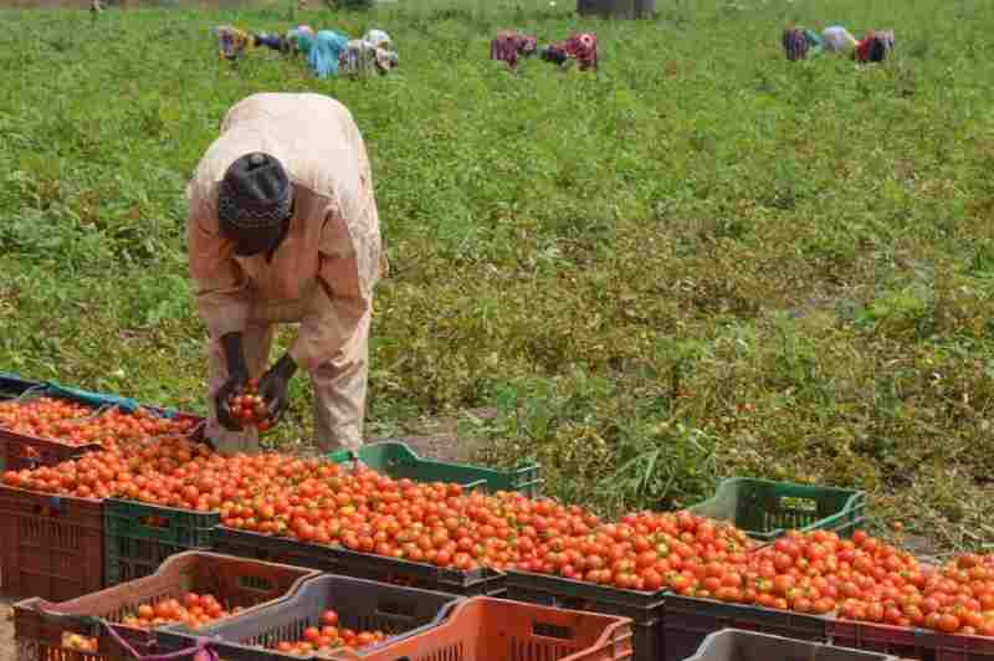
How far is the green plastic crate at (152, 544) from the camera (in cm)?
539.5
